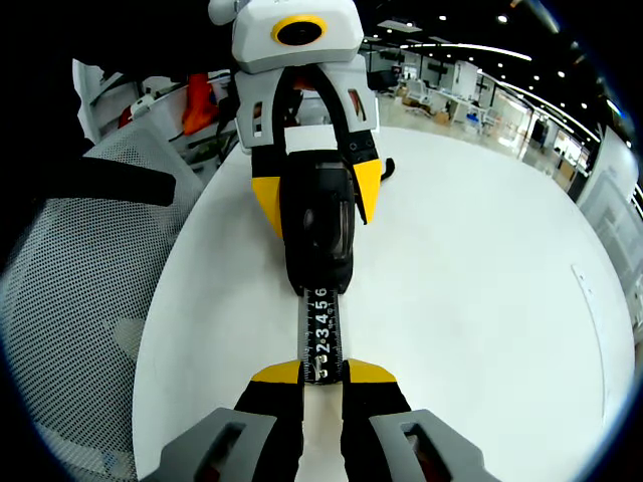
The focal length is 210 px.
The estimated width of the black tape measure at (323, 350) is 2.1 cm.
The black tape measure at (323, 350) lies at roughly 11.4 cm from the camera.
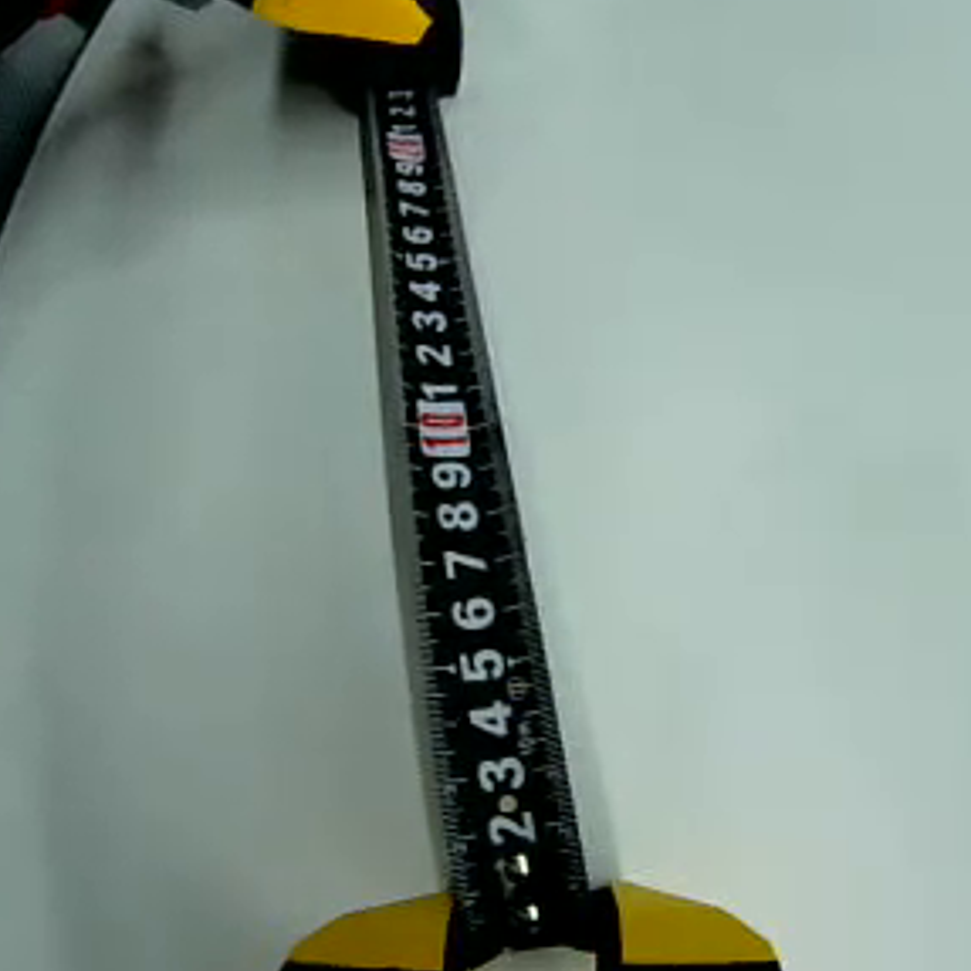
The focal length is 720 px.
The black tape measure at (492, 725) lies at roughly 11.8 cm from the camera.
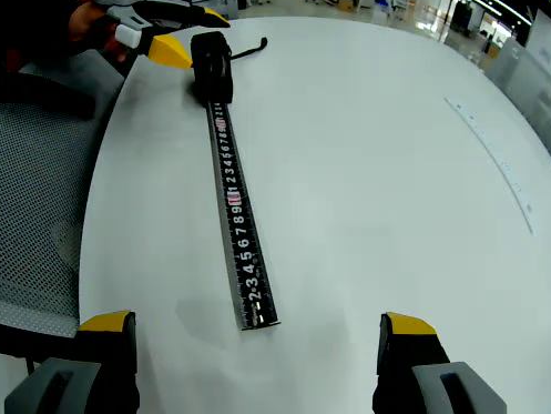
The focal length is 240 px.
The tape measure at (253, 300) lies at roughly 14.9 cm from the camera.
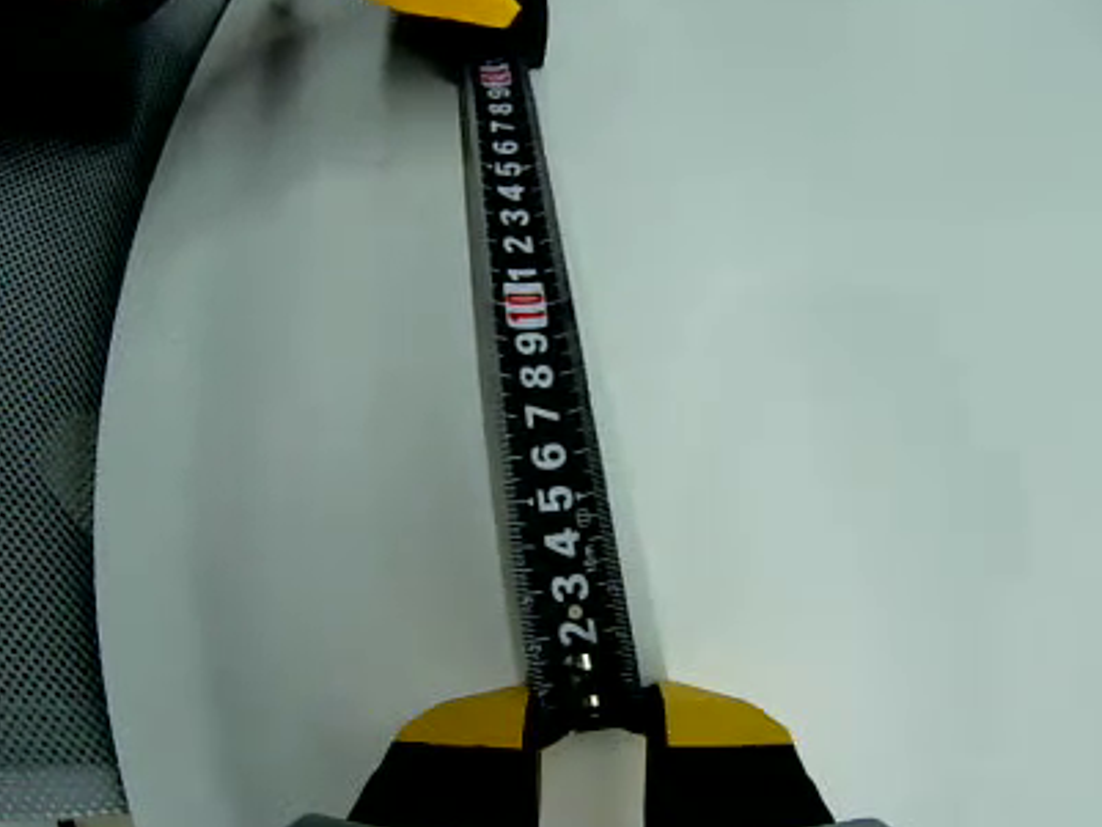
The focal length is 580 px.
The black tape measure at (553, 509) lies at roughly 12.1 cm from the camera.
